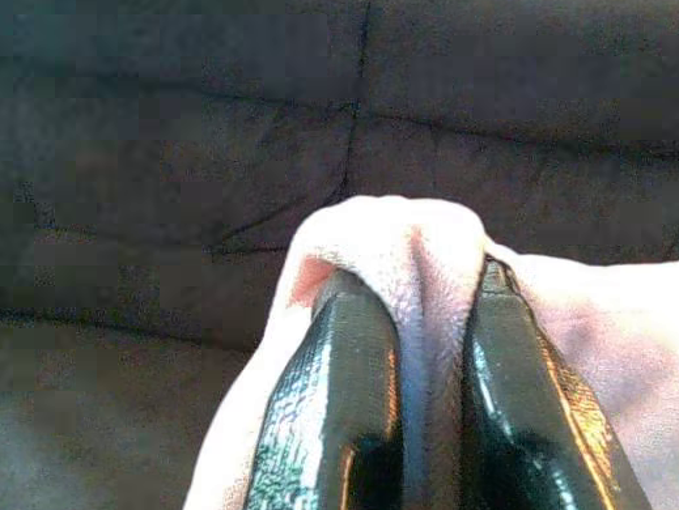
How far back from the lens is the surface at column 663, row 394? A rough figure will do.

approx. 0.10 meters

Which is nearer in depth, the surface at column 94, row 171 or the surface at column 636, row 419?

the surface at column 636, row 419

What's the depth to the surface at column 535, row 340? A rough figure will do.

approx. 0.07 meters

How do the surface at column 410, row 441 and the surface at column 539, row 204 compare, which is closer to the camera?

the surface at column 410, row 441

For the log: distance between the surface at column 636, row 419 and the surface at column 535, row 340? A rough figure will do.

approx. 0.05 meters

Roughly how far is the surface at column 94, row 171 from the surface at column 663, row 394 in the actual scene? A rough figure will do.

approx. 0.68 meters

distance camera the surface at column 17, row 212
A rough figure will do.

approx. 0.68 meters

How distant is the surface at column 17, row 212 from the surface at column 539, row 204? A rough figure will do.

approx. 0.64 meters

